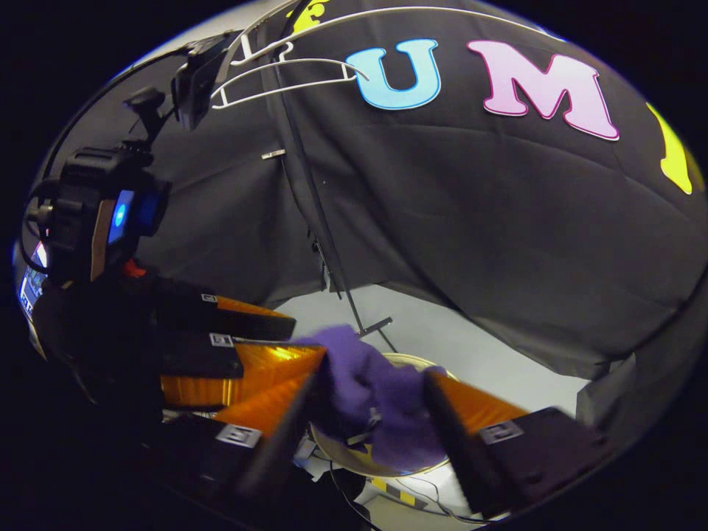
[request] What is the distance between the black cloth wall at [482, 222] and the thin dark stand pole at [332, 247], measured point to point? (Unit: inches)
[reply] Roughly 18.8 in
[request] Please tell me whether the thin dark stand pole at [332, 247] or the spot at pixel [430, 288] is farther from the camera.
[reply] The spot at pixel [430, 288]
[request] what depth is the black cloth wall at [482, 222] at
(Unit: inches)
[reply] Roughly 24.7 in
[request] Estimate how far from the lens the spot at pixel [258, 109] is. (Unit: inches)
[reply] Roughly 29.8 in
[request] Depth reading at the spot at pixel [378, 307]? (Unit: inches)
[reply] Roughly 46.7 in
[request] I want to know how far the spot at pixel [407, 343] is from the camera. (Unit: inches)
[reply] Roughly 38.1 in
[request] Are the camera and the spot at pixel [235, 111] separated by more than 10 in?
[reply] Yep
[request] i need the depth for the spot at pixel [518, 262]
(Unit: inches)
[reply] Roughly 24.2 in
